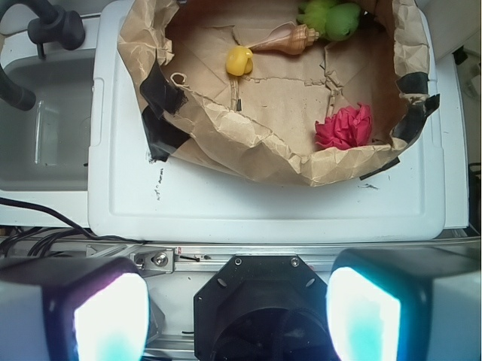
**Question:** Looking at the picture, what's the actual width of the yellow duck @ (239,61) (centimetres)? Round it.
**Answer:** 3 centimetres or so.

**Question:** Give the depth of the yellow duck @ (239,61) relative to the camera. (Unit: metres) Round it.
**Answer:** The camera is 0.27 metres from the yellow duck @ (239,61).

